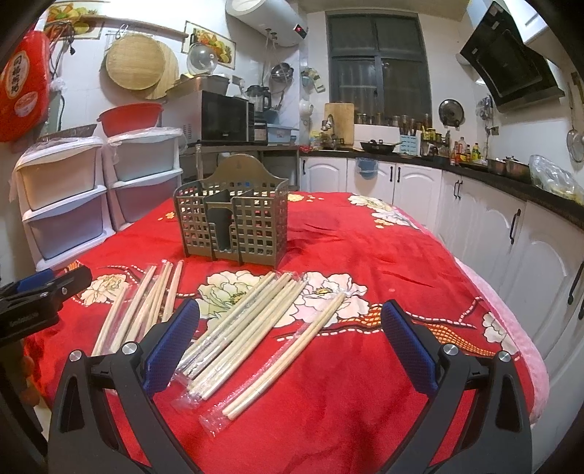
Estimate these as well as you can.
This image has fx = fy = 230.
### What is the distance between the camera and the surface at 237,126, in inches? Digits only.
43.9

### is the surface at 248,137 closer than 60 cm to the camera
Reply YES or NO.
NO.

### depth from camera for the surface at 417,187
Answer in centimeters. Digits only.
158.9

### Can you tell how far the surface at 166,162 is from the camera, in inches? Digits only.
31.1

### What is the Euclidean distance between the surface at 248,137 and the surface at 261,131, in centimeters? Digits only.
15.4

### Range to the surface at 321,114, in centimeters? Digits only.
216.0

